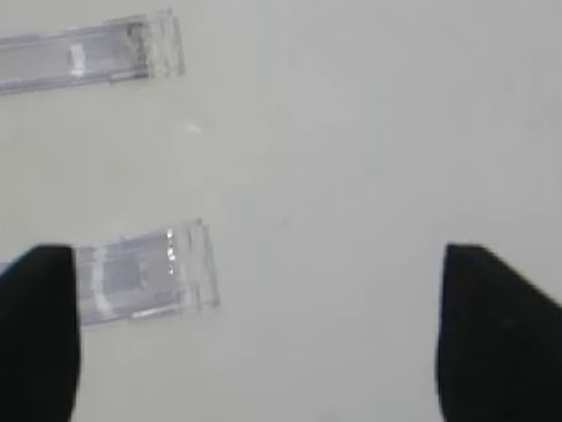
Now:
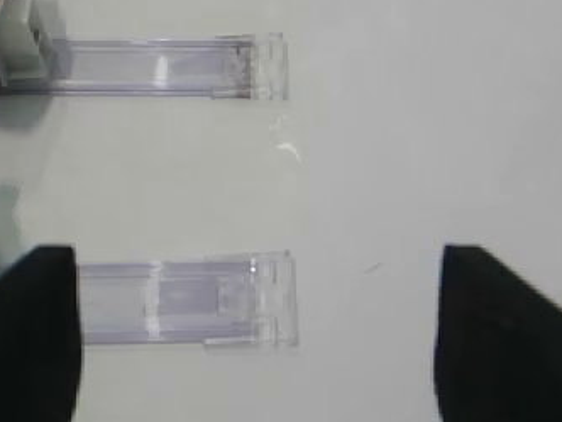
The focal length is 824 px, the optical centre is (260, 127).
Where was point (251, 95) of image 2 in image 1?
[148, 74]
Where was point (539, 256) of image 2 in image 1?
[432, 189]
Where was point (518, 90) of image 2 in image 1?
[399, 36]
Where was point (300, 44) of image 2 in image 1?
[189, 19]
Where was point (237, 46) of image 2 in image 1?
[129, 28]
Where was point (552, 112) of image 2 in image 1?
[432, 53]
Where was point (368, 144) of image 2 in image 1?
[265, 107]
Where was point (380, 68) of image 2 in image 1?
[268, 32]
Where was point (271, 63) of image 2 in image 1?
[163, 41]
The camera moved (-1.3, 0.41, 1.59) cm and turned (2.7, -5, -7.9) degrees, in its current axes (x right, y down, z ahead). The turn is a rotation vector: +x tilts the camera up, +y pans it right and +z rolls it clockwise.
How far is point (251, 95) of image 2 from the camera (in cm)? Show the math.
Same point in image 1: (148, 74)
Lens distortion: small
Without the rotation = (148, 74) rotated by (-2.7, 5, 7.9) degrees = (226, 103)
Shift in x = 226 - 251 = -25 px
Pixels from centre = 226 - 260 = -34 px
Depth = (focal length × move right - pixels from centre × move ahead) / shift = (824 × (-1.3) - (-34) × 1.59) / (-25) = (-1071.2 - (-54.06)) / (-25) = -1017.14 / (-25) = 40.7 cm
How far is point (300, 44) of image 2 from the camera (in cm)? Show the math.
Same point in image 1: (189, 19)
Lens distortion: small
Without the rotation = (189, 19) rotated by (-2.7, 5, 7.9) degrees = (274, 55)
Shift in x = 274 - 300 = -26 px
Pixels from centre = 274 - 260 = 14 px
Depth = (focal length × move right - pixels from centre × move ahead) / shift = (824 × (-1.3) - 14 × 1.59) / (-26) = (-1071.2 - 22.26) / (-26) = -1093.46 / (-26) = 42.1 cm
